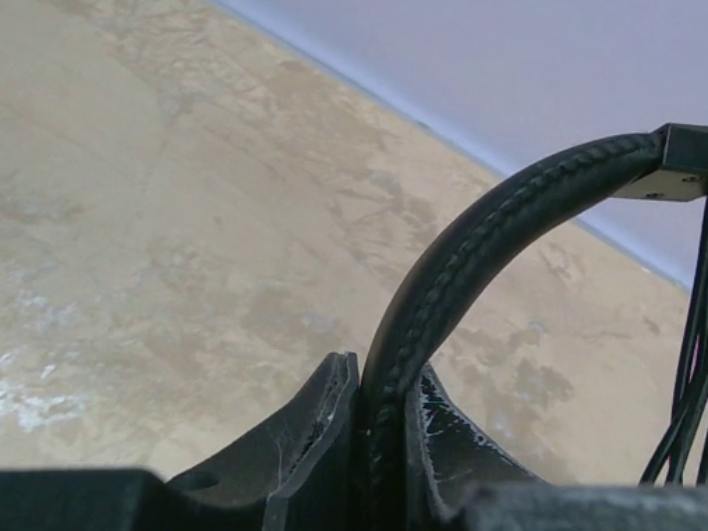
Checking the surface at (70, 162) against the surface at (627, 390), the farther from the camera turns out to be the surface at (627, 390).
The estimated depth of the surface at (298, 32) from the camera is 53.6 cm.
From the look of it, the surface at (537, 285) is 53.3 cm from the camera.
In camera coordinates, the surface at (220, 477) has a depth of 7.4 cm.
The distance between the lens and the surface at (679, 275) is 63.9 cm.
The depth of the surface at (502, 116) is 54.8 cm.
